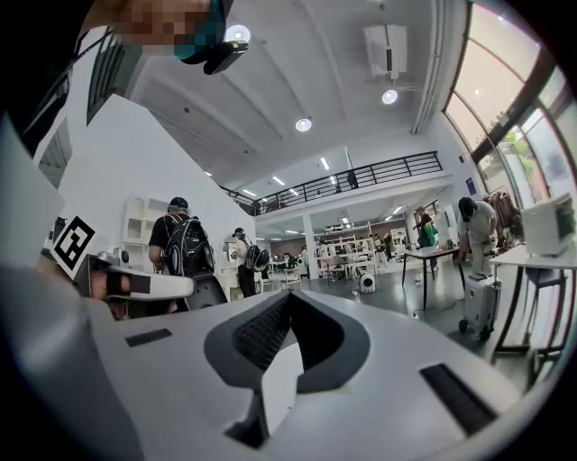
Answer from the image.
[INFO] distance from camera to the spot at pixel (x=242, y=276): 2.35 metres
[INFO] the spot at pixel (x=192, y=136) distance from viewpoint: 4.73 metres
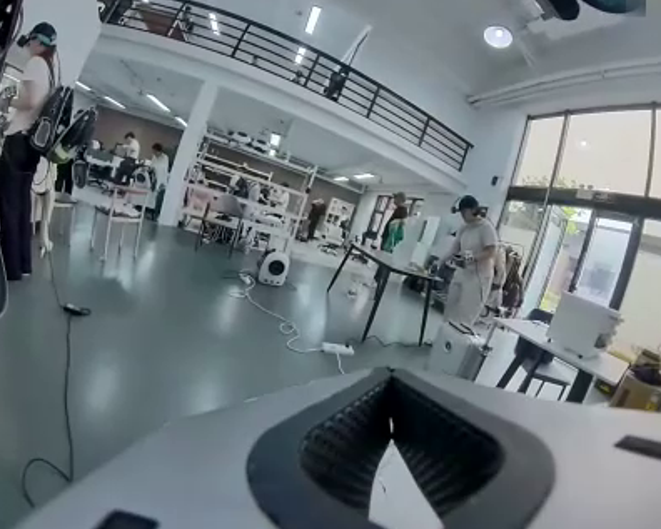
[INFO] distance from camera to the spot at pixel (x=329, y=102): 3.87 metres
[INFO] the spot at pixel (x=531, y=327) distance from viewpoint: 1.18 metres
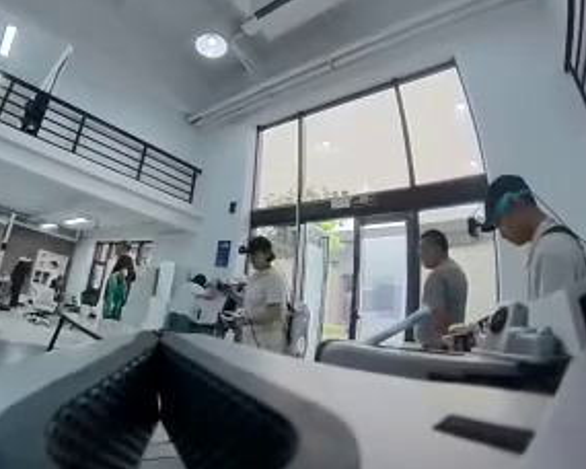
[INFO] distance from camera to the spot at pixel (x=161, y=289): 5.14 metres
[INFO] the spot at pixel (x=13, y=346) distance from viewpoint: 2.85 metres
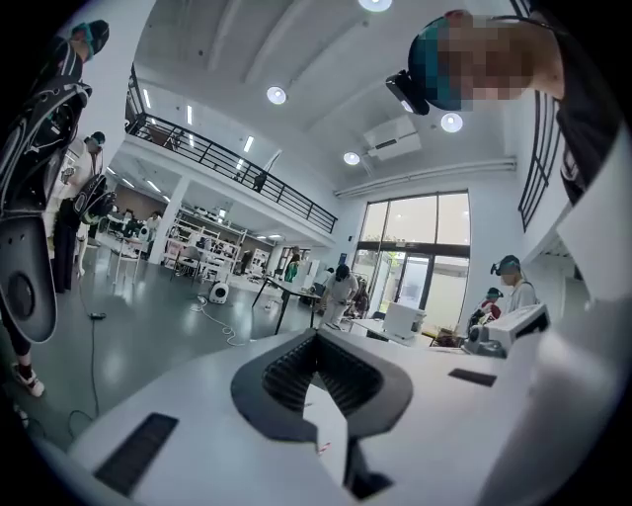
[INFO] distance from camera to the spot at pixel (x=414, y=167): 3.89 metres
[INFO] the spot at pixel (x=200, y=172) distance from viewpoint: 3.17 metres
